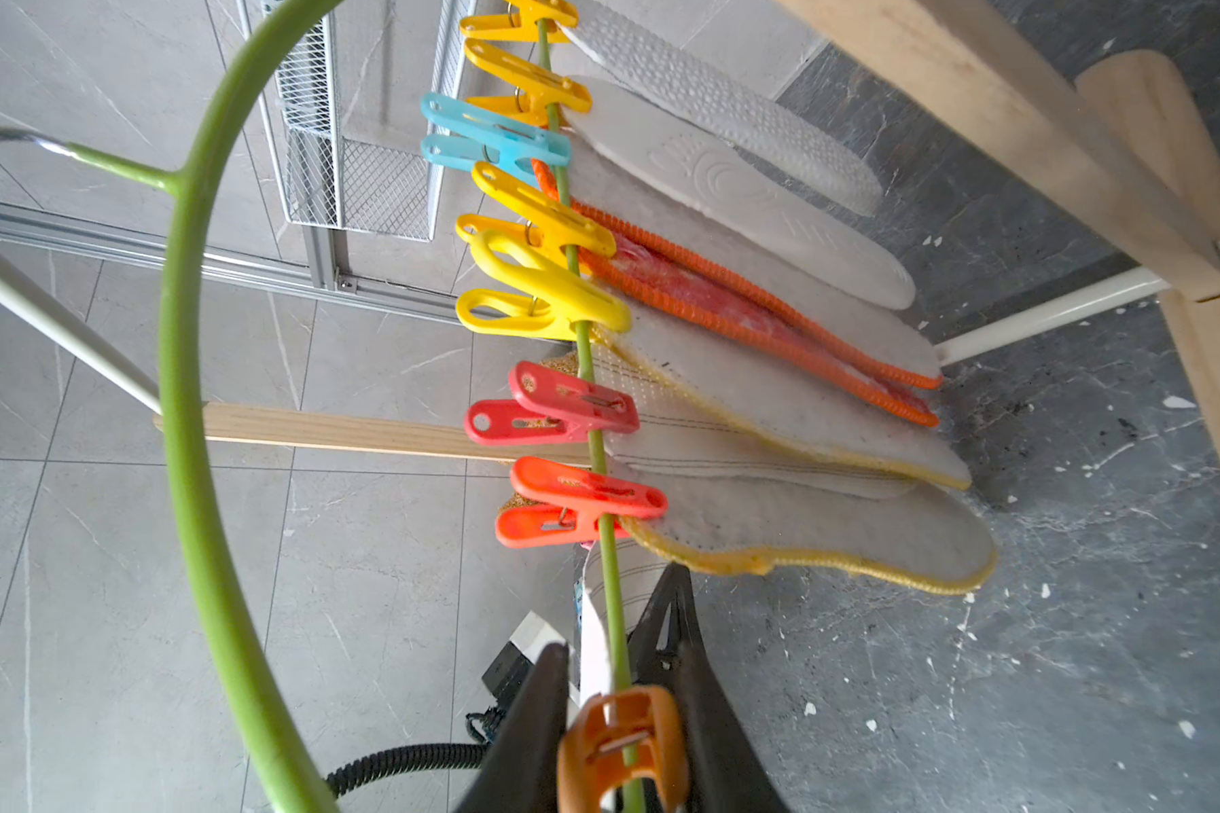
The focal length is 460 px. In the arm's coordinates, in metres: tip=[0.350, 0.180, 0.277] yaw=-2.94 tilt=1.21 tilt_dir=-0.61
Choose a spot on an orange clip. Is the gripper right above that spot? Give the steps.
Orange clip: pixel (620, 746)
Going straight down, the gripper lands at: (1119, 604)
Gap right in the picture ≈ 0.010 m (measured parallel to the ground, though from here the point appears left of the landing spot)
Gap up in the picture ≈ -0.009 m
Picture right, in the arm's axes = (cos(yaw), sin(yaw)) = (cos(-2.94), sin(-2.94)) = (-0.980, -0.200)
Picture up, in the arm's axes = (-sin(yaw), cos(yaw)) = (0.200, -0.980)
Move = gap right · picture right + gap up · picture up = 0.010 · (-0.980, -0.200) + (-0.009) · (0.200, -0.980) = (-0.012, 0.007) m
Target = tip + move = (0.350, 0.180) + (-0.012, 0.007) = (0.338, 0.187) m
Distance to move = √((-0.012)² + 0.007²) = 0.014 m
Lined up (within 0.02 m)? 0.014 < 0.02, so yes
